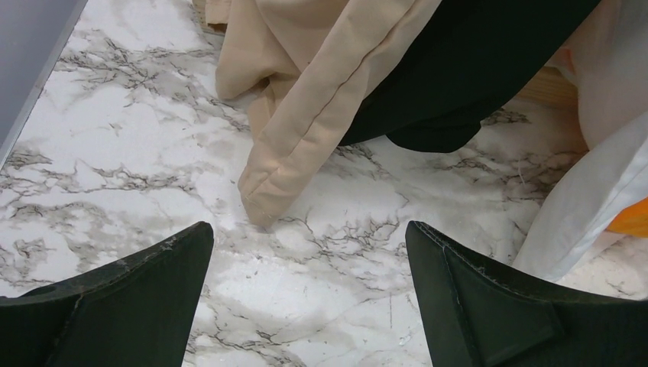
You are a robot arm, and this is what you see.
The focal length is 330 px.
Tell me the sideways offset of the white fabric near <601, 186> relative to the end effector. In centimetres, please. Right by 19.2 cm
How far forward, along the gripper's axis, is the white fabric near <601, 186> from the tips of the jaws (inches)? About 2.3 in
